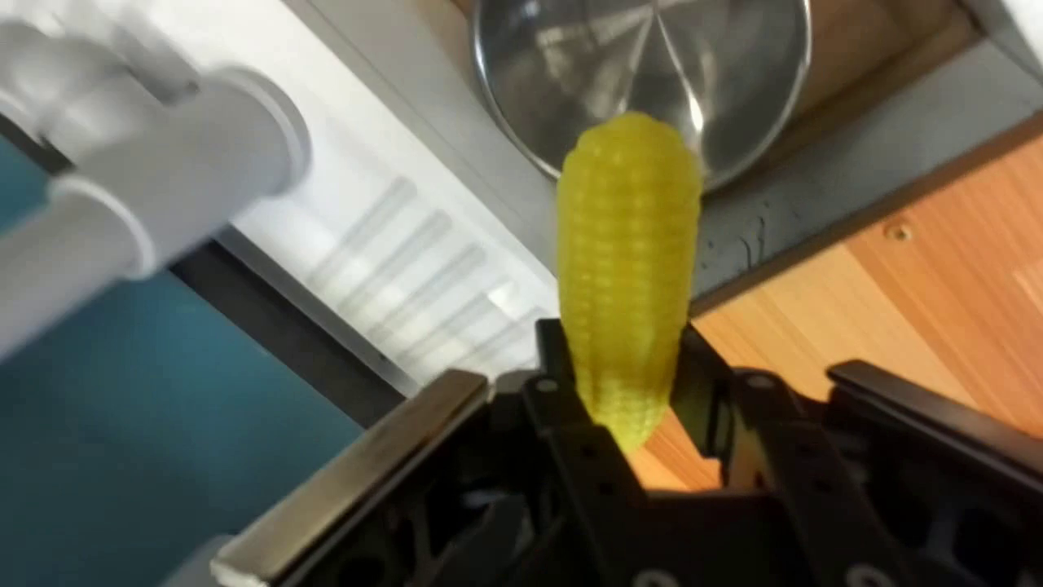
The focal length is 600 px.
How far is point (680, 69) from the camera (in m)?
0.23
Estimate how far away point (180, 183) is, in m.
0.18
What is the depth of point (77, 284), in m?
0.16
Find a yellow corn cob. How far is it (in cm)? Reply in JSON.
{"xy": [631, 178], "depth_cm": 12.9}
